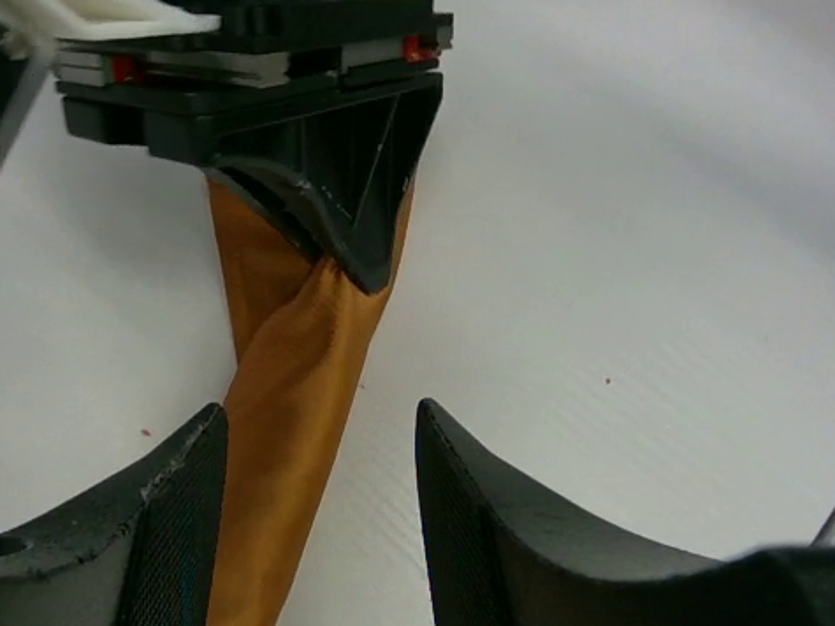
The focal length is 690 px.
**depth from camera for the napkin at 287,398
Roughly is fine. Tell me briefly.**
Roughly 9 in from the viewpoint.

**I need to center on the napkin at 287,398. Shift left or right? Tell me briefly.**
Easy: left.

